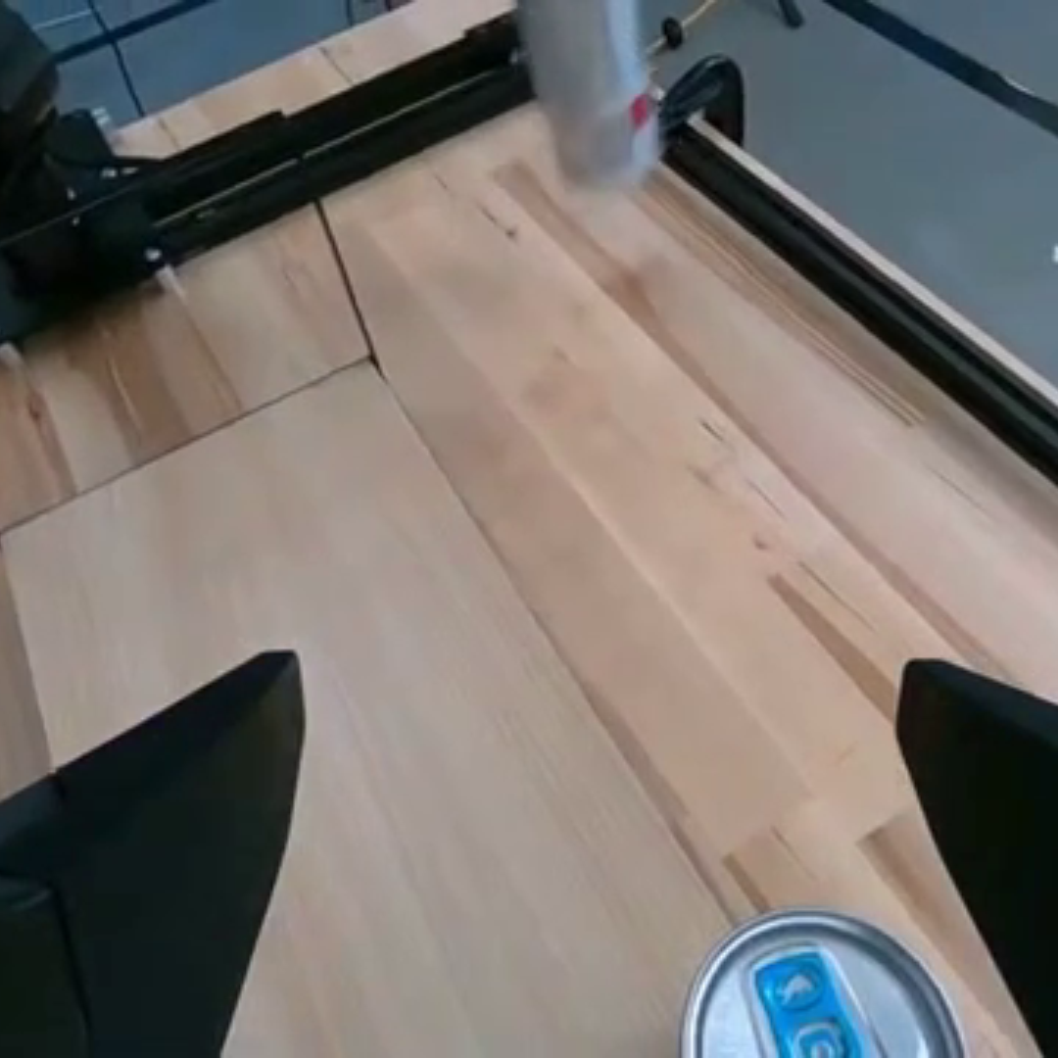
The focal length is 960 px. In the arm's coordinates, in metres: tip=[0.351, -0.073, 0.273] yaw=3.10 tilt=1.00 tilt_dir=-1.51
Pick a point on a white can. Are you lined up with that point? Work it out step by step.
White can: pixel (586, 60)
Where the gripper would land, going straight down: (692, 1051)
Offset right in the picture ≈ -0.007 m
Offset up in the picture ≈ 0.392 m
Picture right, in the arm's axes = (cos(yaw), sin(yaw)) = (cos(3.10), sin(3.10)) = (-0.999, 0.042)
Picture up, in the arm's axes = (-sin(yaw), cos(yaw)) = (-0.042, -0.999)
Move = offset right × picture right + offset up × picture up = -0.007 × (-0.999, 0.042) + 0.392 × (-0.042, -0.999) = (-0.009, -0.392) m
Target = tip + move = (0.351, -0.073) + (-0.009, -0.392) = (0.342, -0.465) m
Length of the move = √((-0.009)² + (-0.392)²) = 0.392 m
Lined up (within 0.02 m)? 0.392 ≥ 0.02, so no
